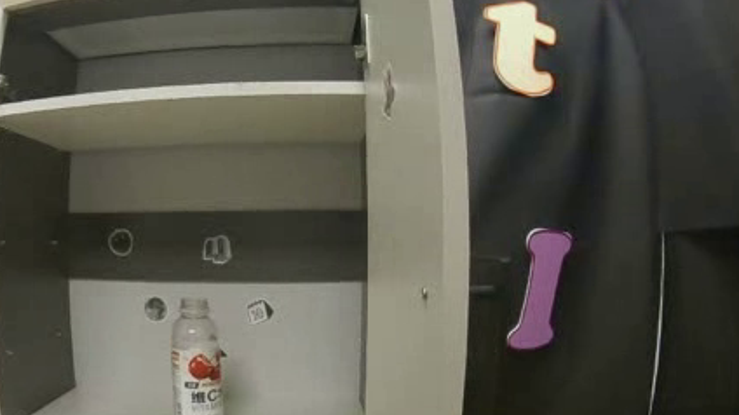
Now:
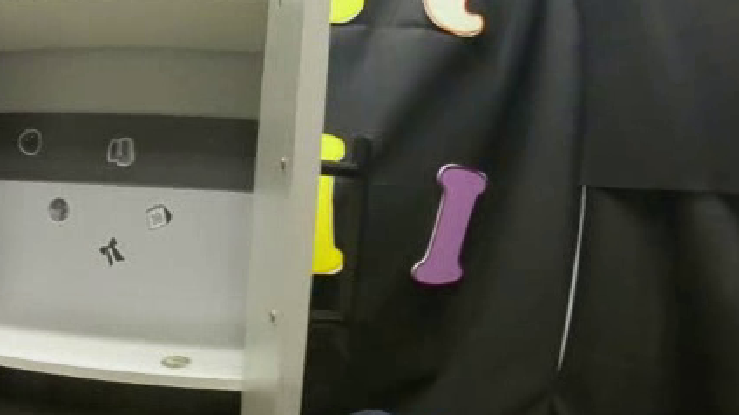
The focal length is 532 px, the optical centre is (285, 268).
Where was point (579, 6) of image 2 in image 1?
[637, 47]
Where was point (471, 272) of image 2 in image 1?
[562, 333]
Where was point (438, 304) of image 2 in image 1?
[531, 368]
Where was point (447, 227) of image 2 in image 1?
[537, 291]
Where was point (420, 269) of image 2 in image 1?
[515, 336]
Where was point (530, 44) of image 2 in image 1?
[598, 95]
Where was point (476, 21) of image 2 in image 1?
[546, 79]
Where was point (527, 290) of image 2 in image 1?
[617, 346]
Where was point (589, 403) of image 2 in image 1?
out of view
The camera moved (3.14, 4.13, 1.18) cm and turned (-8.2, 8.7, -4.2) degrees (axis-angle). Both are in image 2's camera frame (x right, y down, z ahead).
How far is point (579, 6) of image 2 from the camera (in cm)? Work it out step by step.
Same point in image 1: (637, 47)
Lens distortion: too large to triangulate
Estimated depth ~ 101.5 cm
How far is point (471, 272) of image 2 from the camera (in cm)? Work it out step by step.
Same point in image 1: (562, 333)
Lens distortion: too large to triangulate
Estimated depth ~ 113.1 cm
